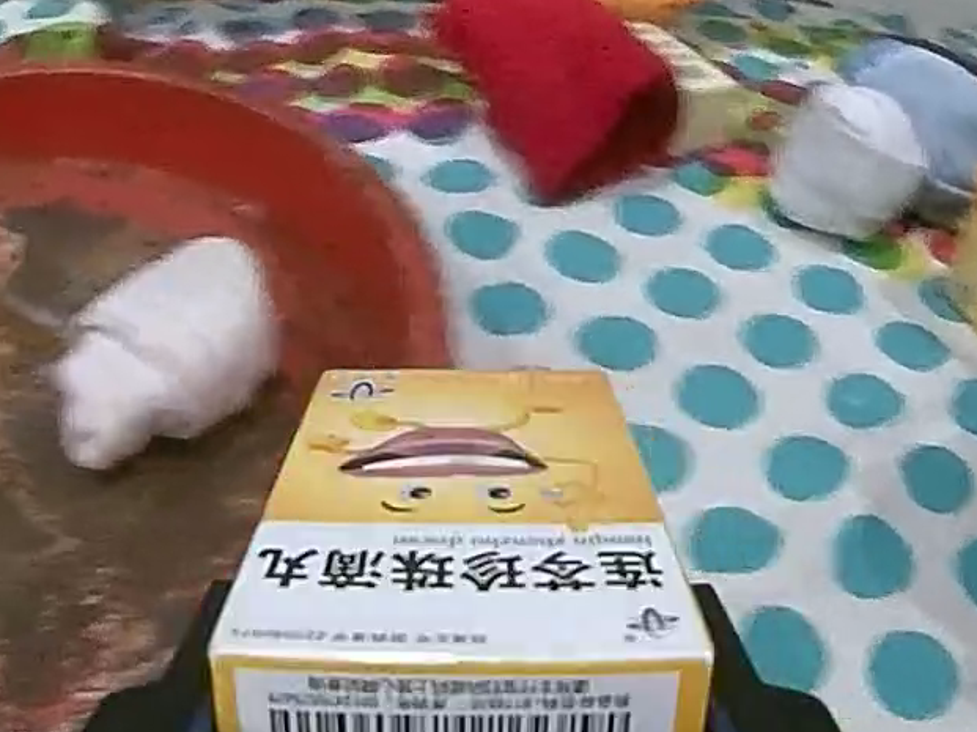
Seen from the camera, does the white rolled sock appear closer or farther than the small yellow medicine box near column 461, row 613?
Farther.
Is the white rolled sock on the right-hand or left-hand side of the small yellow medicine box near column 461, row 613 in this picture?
Left.
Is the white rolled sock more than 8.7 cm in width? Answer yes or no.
No.
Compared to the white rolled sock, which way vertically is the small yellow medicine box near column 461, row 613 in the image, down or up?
Down.
